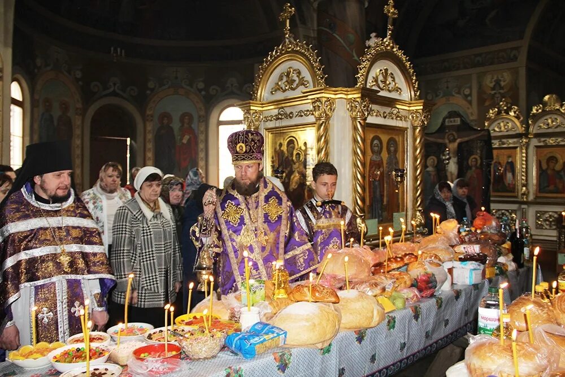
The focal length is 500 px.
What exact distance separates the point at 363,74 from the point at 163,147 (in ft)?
24.1

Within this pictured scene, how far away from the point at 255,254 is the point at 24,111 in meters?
7.78

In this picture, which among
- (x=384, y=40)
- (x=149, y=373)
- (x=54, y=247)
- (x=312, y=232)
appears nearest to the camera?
(x=149, y=373)

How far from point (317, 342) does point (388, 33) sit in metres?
4.91

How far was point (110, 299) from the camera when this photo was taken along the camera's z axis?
4273mm

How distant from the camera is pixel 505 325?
83.5 inches

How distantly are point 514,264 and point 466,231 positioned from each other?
1.56 feet

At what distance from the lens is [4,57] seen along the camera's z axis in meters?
6.11

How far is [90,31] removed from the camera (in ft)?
35.6

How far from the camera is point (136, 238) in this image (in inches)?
149

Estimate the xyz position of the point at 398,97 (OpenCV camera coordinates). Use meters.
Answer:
(1.50, -1.18, 6.44)

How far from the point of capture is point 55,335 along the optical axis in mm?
2818

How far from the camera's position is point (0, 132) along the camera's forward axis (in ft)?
20.1

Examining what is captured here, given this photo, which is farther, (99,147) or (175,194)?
(99,147)

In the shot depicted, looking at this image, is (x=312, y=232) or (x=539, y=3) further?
(x=539, y=3)

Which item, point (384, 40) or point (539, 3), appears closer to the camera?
point (384, 40)

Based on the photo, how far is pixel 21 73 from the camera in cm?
884

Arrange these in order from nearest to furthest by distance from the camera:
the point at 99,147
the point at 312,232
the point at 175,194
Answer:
the point at 312,232
the point at 175,194
the point at 99,147

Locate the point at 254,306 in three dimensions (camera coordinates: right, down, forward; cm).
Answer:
(-13, 56, 238)

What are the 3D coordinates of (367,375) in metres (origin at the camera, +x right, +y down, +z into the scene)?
(0.44, 0.97, 2.58)

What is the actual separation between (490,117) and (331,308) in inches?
410

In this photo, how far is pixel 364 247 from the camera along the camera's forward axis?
3.41m

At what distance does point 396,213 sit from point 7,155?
16.6 ft
